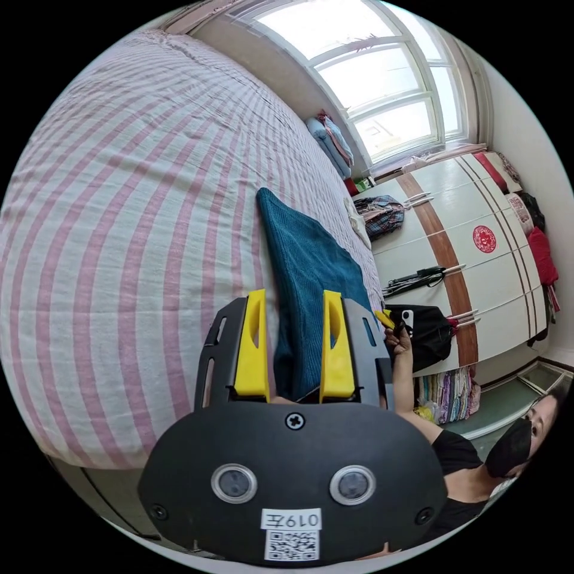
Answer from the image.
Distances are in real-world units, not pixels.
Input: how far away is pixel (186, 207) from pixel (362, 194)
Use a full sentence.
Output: Measured in 3D, the distance from pixel (362, 194) to pixel (186, 207) is 3.45 meters.
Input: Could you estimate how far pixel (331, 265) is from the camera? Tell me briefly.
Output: Pixel (331, 265) appears at a camera distance of 0.59 meters.
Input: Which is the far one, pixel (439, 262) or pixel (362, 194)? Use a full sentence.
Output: Seen from the camera, of pixel (439, 262) and pixel (362, 194) the further one is pixel (362, 194).
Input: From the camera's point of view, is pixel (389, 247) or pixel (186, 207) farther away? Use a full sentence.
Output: Measured from the camera, the farther of pixel (186, 207) and pixel (389, 247) is pixel (389, 247).
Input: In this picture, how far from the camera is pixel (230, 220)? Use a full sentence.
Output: The distance from the camera to pixel (230, 220) comes out to 0.29 meters.
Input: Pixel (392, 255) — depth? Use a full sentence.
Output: Relative to the camera, pixel (392, 255) sits at a depth of 2.37 meters.
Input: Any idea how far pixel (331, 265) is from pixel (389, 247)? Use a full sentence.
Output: Taking depth into account, pixel (331, 265) and pixel (389, 247) are 2.43 meters apart.
